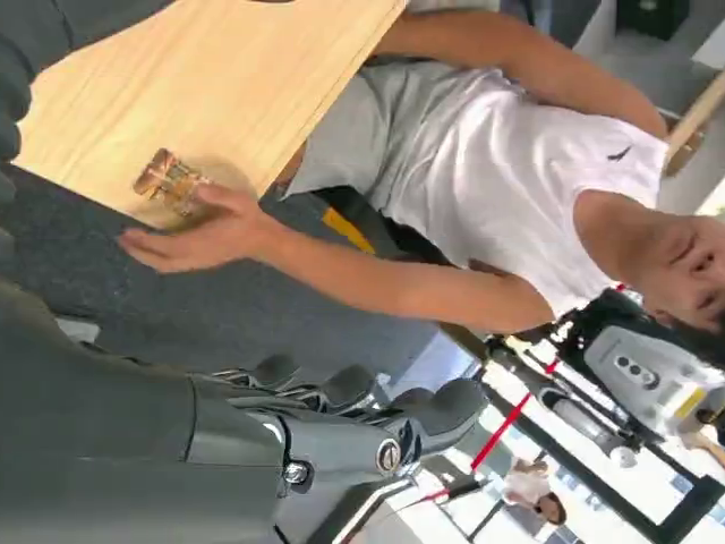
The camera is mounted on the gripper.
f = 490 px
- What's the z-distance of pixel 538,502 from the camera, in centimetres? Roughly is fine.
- I'd say 534 centimetres.
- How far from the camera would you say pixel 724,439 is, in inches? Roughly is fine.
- About 63 inches.
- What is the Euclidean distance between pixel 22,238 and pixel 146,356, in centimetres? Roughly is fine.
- 71 centimetres
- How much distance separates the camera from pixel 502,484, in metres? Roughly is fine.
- Pixel 502,484 sits about 5.53 metres away.
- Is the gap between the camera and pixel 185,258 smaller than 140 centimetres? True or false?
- True
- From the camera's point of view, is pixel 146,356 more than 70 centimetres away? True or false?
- True
